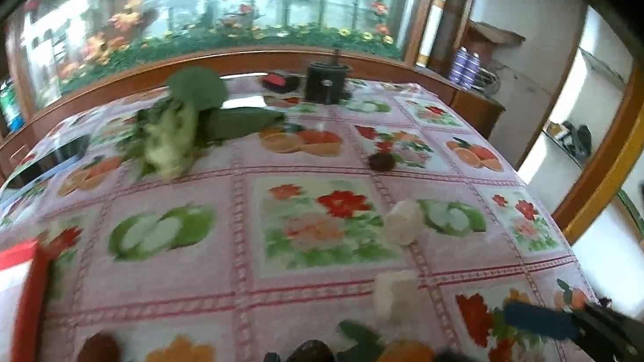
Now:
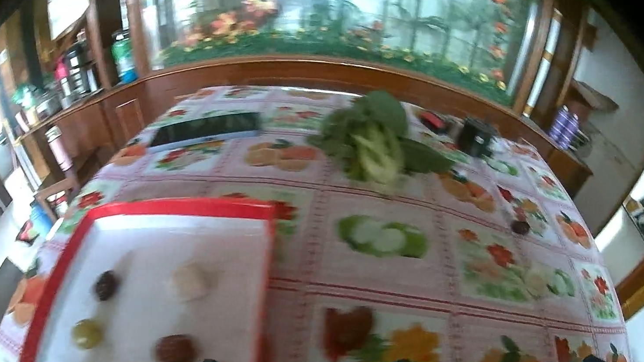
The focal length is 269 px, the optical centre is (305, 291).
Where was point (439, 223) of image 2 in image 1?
[238, 190]
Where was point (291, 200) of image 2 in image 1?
[78, 223]
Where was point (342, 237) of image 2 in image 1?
[112, 249]
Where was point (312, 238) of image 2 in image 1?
[86, 260]
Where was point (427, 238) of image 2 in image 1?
[214, 215]
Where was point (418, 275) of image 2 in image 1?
[189, 268]
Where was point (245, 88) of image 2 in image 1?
[91, 111]
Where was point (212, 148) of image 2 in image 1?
[41, 188]
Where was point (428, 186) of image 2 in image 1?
[238, 150]
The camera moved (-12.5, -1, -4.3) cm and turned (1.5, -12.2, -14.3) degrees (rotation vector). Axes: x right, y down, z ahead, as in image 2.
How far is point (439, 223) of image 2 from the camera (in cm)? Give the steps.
Match in image 1: (238, 190)
Lens distortion: too large to triangulate
Depth by eye ≈ 24.4 cm
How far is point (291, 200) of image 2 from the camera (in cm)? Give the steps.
Match in image 1: (78, 223)
Lens distortion: too large to triangulate
Depth by eye ≈ 24.9 cm
